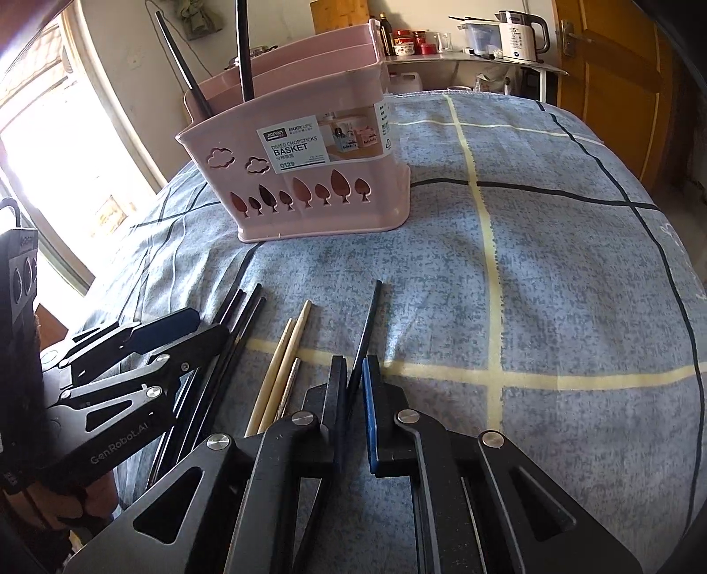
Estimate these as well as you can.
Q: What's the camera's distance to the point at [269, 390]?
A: 13.2 centimetres.
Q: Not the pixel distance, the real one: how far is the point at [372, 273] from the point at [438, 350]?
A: 6.2 centimetres.
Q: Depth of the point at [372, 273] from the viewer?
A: 16.1 centimetres.
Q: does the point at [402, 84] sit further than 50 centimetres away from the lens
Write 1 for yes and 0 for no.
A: 1
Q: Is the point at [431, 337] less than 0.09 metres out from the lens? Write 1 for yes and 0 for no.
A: 0
